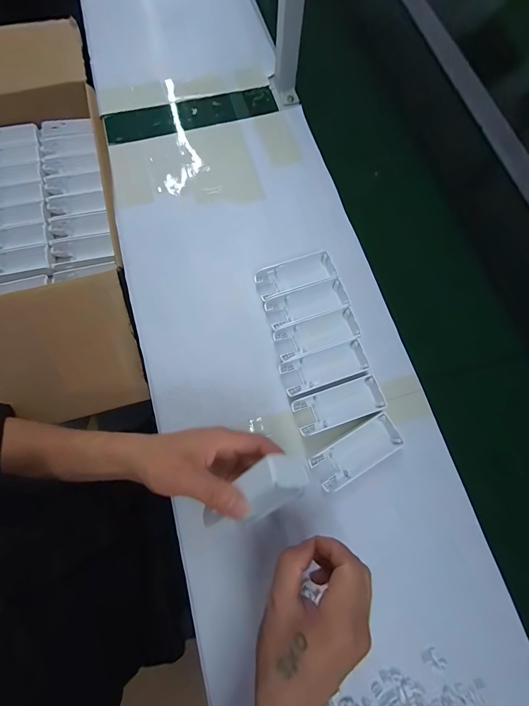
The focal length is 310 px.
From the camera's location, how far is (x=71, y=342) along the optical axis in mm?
461

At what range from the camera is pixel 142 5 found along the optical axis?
2.284ft

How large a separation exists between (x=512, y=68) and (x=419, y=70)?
0.807m

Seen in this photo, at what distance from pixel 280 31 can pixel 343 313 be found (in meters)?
0.467

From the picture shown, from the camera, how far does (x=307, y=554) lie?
10.43 inches

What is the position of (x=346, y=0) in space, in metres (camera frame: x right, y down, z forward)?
(0.178, -0.767, 0.667)

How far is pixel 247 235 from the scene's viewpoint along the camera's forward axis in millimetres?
491

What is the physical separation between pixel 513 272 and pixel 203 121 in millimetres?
556

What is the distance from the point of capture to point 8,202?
0.510 m

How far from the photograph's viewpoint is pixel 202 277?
19.22 inches

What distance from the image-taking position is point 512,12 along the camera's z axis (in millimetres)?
1041

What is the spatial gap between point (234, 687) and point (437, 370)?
480 mm

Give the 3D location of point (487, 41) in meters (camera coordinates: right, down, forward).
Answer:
(0.831, -1.160, 1.139)

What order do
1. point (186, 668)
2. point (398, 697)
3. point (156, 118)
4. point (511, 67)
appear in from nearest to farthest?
point (398, 697)
point (156, 118)
point (186, 668)
point (511, 67)

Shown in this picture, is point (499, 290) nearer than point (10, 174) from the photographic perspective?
Yes

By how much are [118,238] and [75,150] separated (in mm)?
250

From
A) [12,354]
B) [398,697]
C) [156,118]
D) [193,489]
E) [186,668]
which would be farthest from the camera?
[186,668]

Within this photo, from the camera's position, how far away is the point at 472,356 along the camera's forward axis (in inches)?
18.85

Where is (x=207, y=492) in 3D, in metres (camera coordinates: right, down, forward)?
(-0.046, 0.113, 0.248)

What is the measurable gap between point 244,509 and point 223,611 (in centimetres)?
20.0

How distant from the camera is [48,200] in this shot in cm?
51.8

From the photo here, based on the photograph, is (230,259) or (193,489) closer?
(193,489)

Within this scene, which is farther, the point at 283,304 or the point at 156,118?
the point at 156,118
